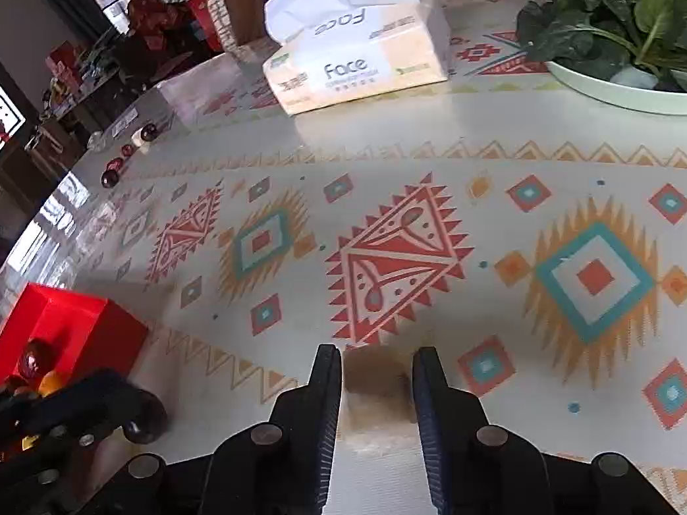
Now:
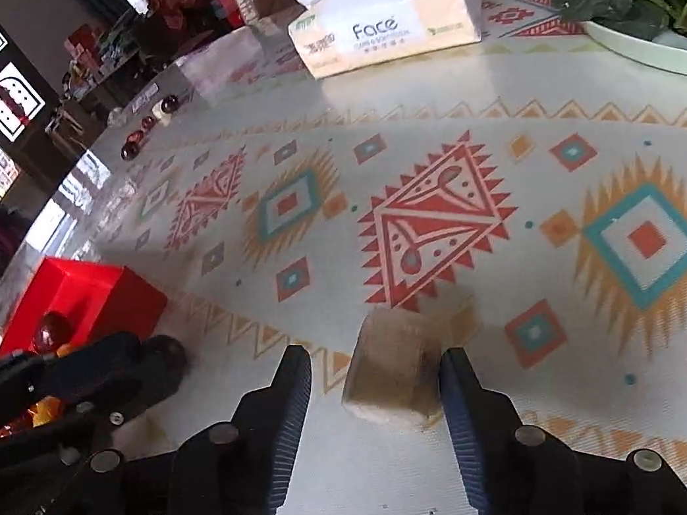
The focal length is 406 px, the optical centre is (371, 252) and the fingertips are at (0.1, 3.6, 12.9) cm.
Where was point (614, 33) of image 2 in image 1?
[573, 73]
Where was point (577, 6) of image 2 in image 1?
[540, 45]
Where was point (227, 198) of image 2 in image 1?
[204, 233]
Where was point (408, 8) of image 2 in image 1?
[377, 48]
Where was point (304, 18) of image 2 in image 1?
[278, 56]
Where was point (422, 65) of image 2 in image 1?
[390, 104]
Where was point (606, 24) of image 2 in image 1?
[567, 63]
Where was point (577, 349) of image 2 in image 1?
[524, 380]
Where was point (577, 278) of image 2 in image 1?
[527, 315]
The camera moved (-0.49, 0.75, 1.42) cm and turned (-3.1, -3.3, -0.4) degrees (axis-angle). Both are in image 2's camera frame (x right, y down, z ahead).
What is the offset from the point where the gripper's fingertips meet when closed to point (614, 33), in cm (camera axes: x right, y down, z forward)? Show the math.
Same point in image 1: (573, 73)
Lens distortion: too large to triangulate
Estimated depth ≈ 17.0 cm
Right of the camera ≈ 13.4 cm
Down from the camera ≈ -12.1 cm
Offset = (right, down, depth) - fingertips = (13.4, -12.1, 17.0) - (0.1, 3.6, 12.9) = (13.3, -15.7, 4.1) cm
Is that point where the fingertips would close? no
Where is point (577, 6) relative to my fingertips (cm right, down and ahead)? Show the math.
Same point in image 1: (540, 45)
Lens distortion: too large to triangulate
Estimated depth ≈ 18.2 cm
Right of the camera ≈ 12.1 cm
Down from the camera ≈ -14.4 cm
Offset = (right, down, depth) - fingertips = (12.1, -14.4, 18.2) - (0.1, 3.6, 12.9) = (12.0, -18.0, 5.3) cm
Is that point where the fingertips would close? no
